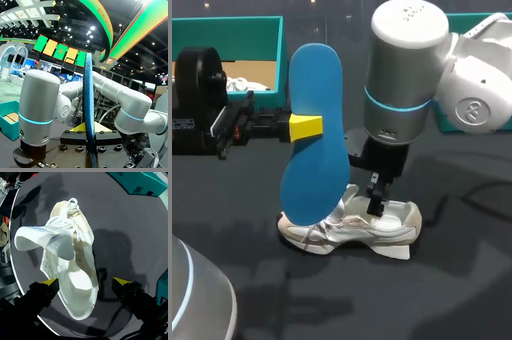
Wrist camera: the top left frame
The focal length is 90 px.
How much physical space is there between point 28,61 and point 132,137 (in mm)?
7684

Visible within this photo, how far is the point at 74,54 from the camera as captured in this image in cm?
669.2

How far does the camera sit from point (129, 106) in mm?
316

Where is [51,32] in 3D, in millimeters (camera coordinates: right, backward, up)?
(-2717, -6093, 4072)

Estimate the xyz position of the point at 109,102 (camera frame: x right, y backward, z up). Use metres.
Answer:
(0.699, -2.400, -0.514)

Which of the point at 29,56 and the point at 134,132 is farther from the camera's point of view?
the point at 29,56

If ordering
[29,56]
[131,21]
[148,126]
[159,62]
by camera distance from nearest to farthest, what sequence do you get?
[148,126], [131,21], [159,62], [29,56]

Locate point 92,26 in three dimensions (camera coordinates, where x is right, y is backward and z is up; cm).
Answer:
(36.7, -466.2, 347.5)

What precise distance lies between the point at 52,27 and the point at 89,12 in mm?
3372

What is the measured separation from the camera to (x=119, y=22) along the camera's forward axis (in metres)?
3.870

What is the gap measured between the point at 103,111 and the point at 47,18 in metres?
5.926

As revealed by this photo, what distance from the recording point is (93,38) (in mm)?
5717

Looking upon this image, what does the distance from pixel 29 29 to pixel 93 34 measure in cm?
568.0

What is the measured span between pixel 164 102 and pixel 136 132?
27.0 cm

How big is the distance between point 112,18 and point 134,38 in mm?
1631

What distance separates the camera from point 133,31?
11.402ft

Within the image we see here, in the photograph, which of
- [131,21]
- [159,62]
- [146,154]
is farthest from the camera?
[159,62]

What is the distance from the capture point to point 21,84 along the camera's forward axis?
4.289m

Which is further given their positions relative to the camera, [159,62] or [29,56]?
[29,56]

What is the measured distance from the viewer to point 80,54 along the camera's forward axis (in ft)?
21.960

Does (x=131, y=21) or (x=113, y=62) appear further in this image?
(x=113, y=62)

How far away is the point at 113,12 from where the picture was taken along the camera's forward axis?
11.133 ft

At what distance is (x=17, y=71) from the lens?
4519 mm
